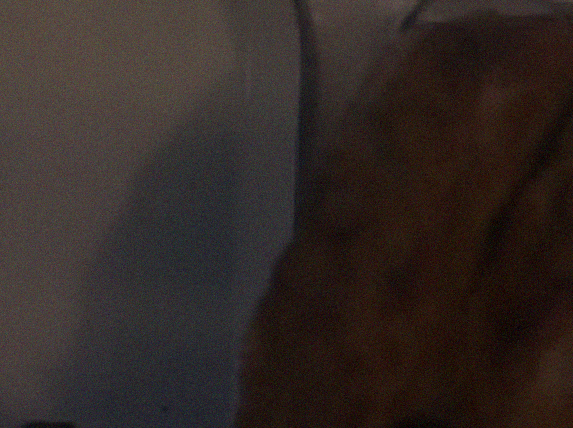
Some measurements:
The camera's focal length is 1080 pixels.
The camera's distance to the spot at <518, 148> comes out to 5 inches.
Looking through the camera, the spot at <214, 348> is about 7 inches away.
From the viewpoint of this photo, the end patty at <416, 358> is 4 inches away.
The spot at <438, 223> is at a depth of 4 inches.
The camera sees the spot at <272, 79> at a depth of 7 inches.
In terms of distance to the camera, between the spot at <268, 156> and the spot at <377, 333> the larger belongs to the spot at <268, 156>.
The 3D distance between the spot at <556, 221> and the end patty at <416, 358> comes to 1 inch.
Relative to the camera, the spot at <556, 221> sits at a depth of 5 inches.
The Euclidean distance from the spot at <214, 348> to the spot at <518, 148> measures 3 inches.
